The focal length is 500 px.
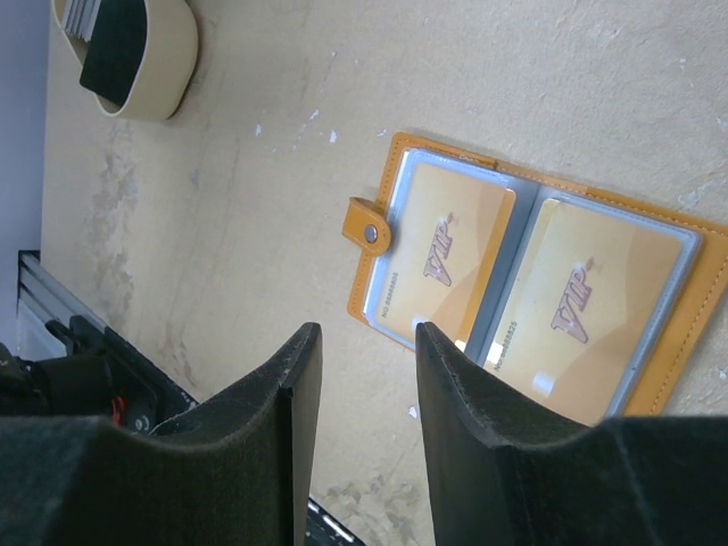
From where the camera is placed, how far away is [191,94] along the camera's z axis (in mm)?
389

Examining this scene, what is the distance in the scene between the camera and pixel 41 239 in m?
0.631

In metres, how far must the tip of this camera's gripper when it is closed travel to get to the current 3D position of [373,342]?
0.135

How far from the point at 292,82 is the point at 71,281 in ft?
1.363

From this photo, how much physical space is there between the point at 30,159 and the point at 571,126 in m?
0.680

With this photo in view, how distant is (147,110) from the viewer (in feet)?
1.251

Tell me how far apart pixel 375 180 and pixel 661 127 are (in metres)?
0.139

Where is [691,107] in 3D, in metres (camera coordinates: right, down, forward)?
(0.119, -0.060, 0.177)

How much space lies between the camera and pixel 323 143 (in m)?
0.299

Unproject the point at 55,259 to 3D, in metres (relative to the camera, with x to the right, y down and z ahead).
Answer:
(-0.378, -0.016, 0.607)

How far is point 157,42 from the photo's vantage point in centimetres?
34.7

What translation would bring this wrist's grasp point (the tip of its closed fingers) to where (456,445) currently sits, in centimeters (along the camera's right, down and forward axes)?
(1.3, 0.8, -7.5)

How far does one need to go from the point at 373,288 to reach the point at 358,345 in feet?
0.148

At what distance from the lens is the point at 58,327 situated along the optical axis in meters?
0.525

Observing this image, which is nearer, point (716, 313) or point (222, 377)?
point (716, 313)

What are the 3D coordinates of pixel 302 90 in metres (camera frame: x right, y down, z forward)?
(-0.038, -0.113, 0.308)

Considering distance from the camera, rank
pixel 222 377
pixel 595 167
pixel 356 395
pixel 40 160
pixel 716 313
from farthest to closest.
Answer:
pixel 40 160
pixel 222 377
pixel 356 395
pixel 595 167
pixel 716 313

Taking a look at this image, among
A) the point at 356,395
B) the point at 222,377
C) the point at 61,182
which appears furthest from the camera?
the point at 61,182

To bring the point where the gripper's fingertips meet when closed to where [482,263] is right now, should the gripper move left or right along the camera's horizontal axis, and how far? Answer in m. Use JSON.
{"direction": "right", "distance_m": 0.052}

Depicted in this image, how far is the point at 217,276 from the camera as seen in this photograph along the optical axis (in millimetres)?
380

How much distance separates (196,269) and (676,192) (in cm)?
33.4

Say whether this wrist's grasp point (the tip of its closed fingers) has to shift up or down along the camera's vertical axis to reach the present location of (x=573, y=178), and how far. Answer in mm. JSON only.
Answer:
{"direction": "up", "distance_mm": 58}

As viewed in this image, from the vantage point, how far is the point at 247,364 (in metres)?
0.363

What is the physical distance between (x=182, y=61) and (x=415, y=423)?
305 millimetres

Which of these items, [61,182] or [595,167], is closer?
[595,167]

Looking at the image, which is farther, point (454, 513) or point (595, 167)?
point (595, 167)

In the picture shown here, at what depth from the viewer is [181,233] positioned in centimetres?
41.0
